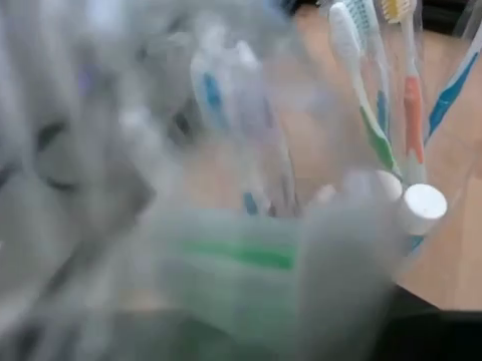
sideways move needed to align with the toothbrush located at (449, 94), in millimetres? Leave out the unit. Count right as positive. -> +101
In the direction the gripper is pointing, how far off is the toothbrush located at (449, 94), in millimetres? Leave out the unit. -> 106
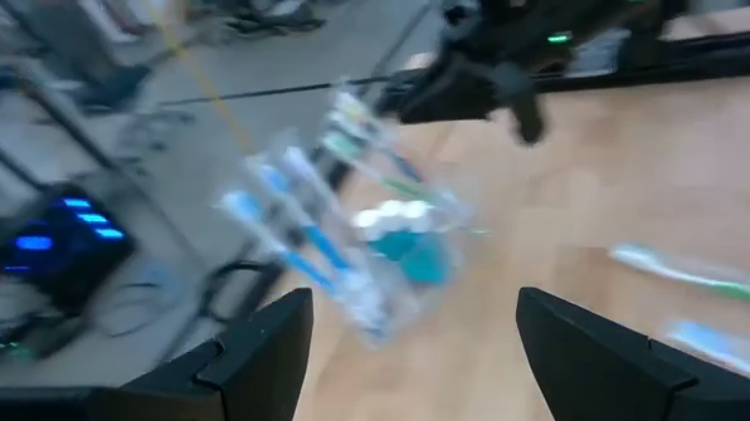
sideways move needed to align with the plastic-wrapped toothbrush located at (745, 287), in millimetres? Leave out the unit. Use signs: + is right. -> +275
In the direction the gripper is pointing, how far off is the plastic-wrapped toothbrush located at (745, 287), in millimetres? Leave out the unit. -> 182
